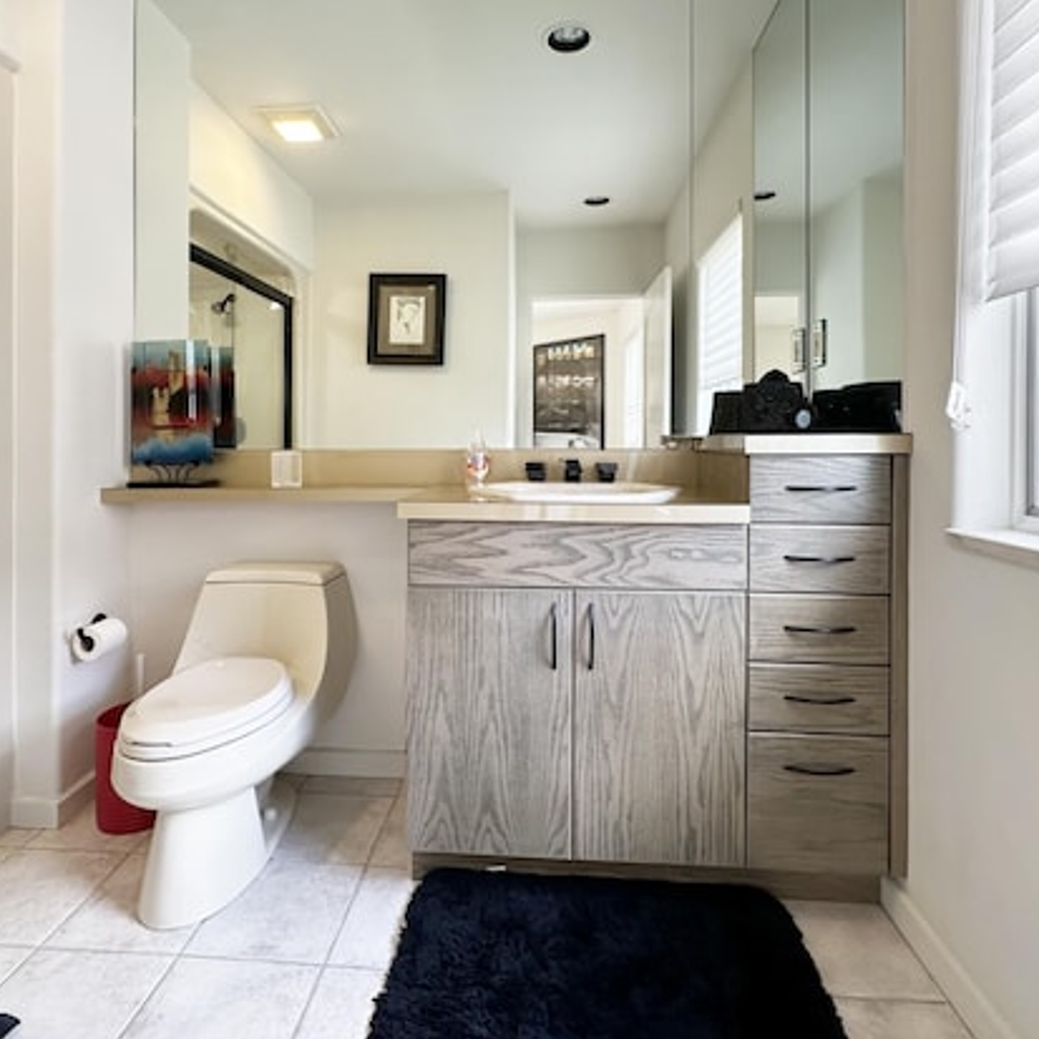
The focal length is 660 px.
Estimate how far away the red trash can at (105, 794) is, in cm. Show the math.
Opposite edges: (102, 710), (130, 834)
Actual span ≈ 34.4 cm
Span in the image = √((130 − 102)² + (834 − 710)²) = 127 px
Depth = focal length × actual span / span in the image = 660 × 34.4 / 127 = 178.8 cm
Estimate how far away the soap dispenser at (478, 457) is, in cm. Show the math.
Opposite edges: (476, 430), (476, 490)
Actual span ≈ 18.8 cm
Span in the image = 490 − 430 = 60 px
Depth = focal length × actual span / span in the image = 660 × 18.8 / 60 = 206.8 cm
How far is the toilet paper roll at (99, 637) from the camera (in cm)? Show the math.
Opposite edges: (70, 652), (125, 623)
Actual span ≈ 17.5 cm
Span in the image = √((125 − 70)² + (652 − 623)²) = 62 px
Depth = focal length × actual span / span in the image = 660 × 17.5 / 62 = 186.3 cm
